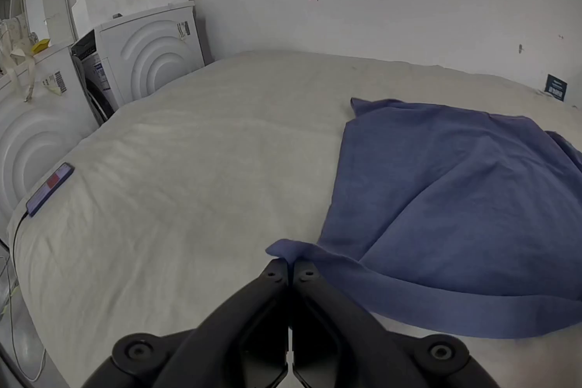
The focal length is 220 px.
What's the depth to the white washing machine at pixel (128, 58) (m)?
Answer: Estimated at 0.643 meters.
